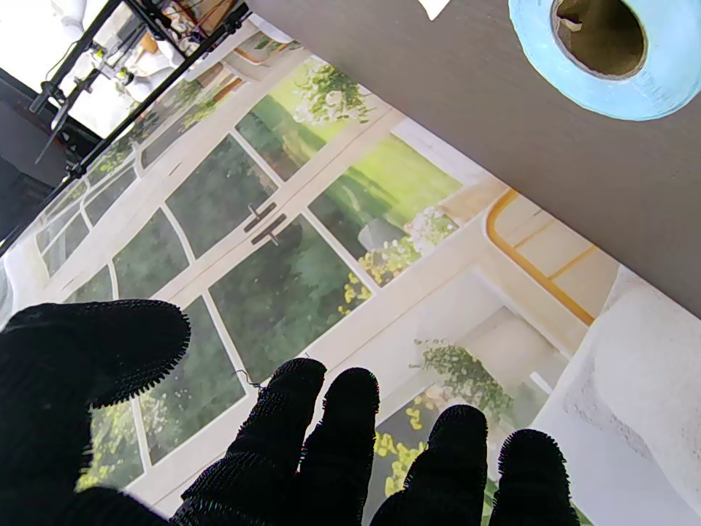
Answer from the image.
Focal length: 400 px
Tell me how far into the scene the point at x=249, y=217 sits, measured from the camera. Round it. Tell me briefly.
In this image, the depth of the point at x=249, y=217 is roughly 68 centimeters.
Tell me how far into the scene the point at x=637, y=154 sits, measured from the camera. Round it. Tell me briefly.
In this image, the depth of the point at x=637, y=154 is roughly 31 centimeters.
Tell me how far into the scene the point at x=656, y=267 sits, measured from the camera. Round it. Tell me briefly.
In this image, the depth of the point at x=656, y=267 is roughly 41 centimeters.
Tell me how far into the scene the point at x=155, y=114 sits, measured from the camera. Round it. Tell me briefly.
In this image, the depth of the point at x=155, y=114 is roughly 99 centimeters.
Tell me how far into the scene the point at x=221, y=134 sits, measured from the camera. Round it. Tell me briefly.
In this image, the depth of the point at x=221, y=134 is roughly 83 centimeters.
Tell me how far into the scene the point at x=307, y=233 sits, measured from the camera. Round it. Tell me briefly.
In this image, the depth of the point at x=307, y=233 is roughly 61 centimeters.
